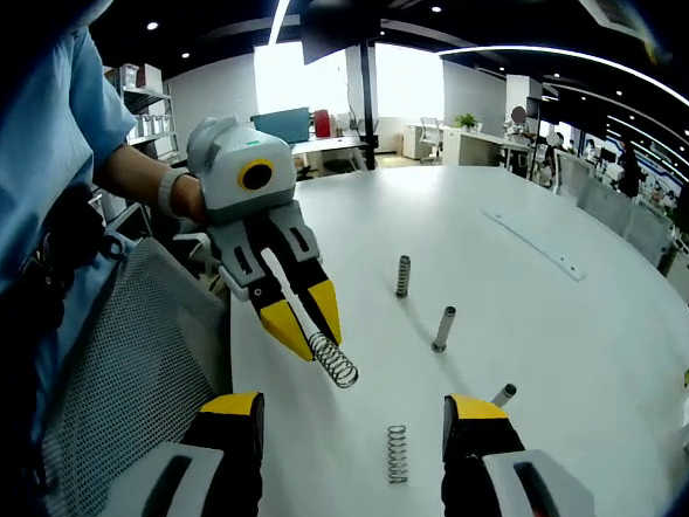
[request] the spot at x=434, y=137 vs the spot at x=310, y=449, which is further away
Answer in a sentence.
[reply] Of the spot at x=434, y=137 and the spot at x=310, y=449, the one farther from the camera is the spot at x=434, y=137.
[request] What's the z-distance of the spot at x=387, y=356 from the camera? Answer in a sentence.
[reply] The distance from the camera to the spot at x=387, y=356 comes out to 244mm.
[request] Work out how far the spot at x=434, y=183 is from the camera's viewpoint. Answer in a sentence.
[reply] Relative to the camera, the spot at x=434, y=183 sits at a depth of 735mm.
